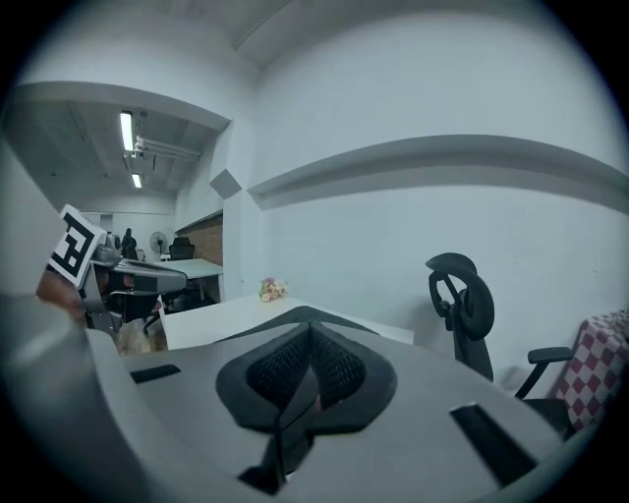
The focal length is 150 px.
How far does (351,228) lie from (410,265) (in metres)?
0.348

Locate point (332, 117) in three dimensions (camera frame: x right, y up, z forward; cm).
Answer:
(10.0, 68.9, 61.4)

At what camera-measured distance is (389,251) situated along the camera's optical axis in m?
0.664

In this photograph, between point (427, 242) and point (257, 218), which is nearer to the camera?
point (427, 242)

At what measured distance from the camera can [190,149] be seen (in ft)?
6.623

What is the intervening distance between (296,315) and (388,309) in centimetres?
50.3

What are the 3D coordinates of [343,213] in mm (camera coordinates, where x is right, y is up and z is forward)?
(166, 201, 793)

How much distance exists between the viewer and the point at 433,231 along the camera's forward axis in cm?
54.6

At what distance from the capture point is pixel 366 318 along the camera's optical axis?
73.5 cm

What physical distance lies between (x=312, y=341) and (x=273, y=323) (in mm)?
351

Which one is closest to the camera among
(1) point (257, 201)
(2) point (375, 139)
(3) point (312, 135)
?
(2) point (375, 139)

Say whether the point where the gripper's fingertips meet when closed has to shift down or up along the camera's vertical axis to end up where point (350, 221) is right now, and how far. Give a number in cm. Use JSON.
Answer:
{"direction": "up", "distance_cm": 20.6}

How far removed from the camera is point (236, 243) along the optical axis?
3.662ft

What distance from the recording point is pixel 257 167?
0.983 metres

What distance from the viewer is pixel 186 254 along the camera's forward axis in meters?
2.249

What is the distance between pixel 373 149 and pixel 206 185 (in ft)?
7.542

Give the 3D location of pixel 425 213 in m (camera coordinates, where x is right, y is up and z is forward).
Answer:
(0.500, 0.163, 0.563)

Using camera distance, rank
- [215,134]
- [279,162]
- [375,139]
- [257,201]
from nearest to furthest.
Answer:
[375,139], [279,162], [257,201], [215,134]

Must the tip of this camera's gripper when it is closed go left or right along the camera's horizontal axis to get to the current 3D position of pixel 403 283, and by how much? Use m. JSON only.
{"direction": "right", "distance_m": 0.433}

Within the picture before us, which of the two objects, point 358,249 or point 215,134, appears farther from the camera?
point 215,134

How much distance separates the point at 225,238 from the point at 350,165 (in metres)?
1.181

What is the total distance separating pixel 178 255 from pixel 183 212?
1433 millimetres

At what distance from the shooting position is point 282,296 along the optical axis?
2.480ft

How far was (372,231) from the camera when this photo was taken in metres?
0.708

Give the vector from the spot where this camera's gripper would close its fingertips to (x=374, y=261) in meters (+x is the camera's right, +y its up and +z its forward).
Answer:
(0.314, -0.006, 0.600)

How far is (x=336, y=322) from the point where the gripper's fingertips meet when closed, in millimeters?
309

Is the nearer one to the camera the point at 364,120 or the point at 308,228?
the point at 364,120
